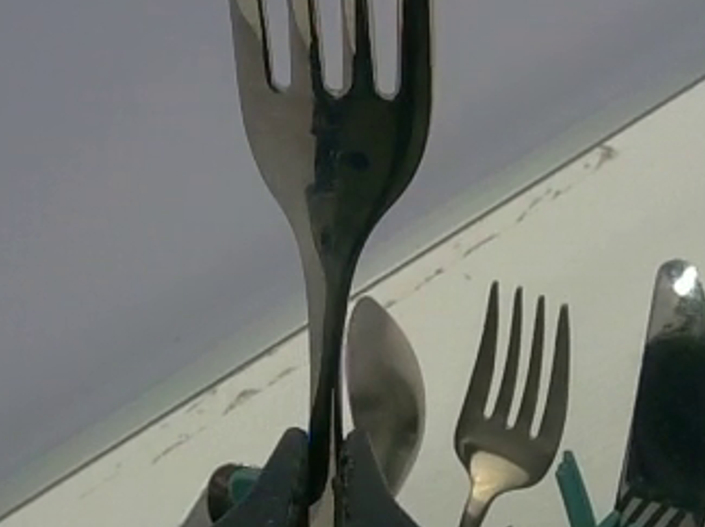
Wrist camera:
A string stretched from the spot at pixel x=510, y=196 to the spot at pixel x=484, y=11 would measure 0.094 meters.
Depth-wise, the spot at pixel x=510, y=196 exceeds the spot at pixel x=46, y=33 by 0.123 meters.
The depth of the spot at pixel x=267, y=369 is 0.427 meters.
